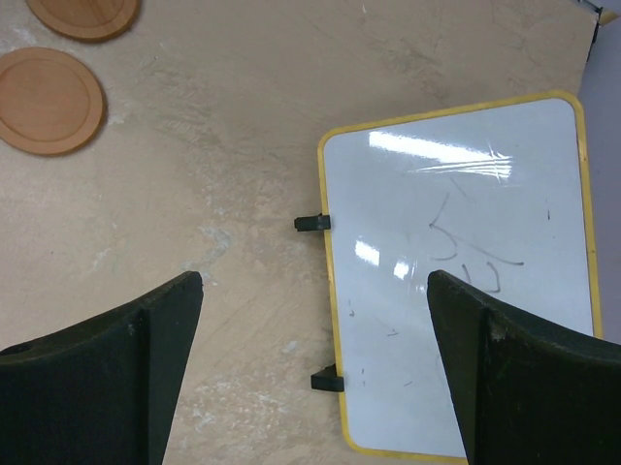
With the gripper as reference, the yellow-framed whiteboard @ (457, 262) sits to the right.
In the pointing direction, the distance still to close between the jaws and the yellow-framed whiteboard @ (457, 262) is 0.101 m.
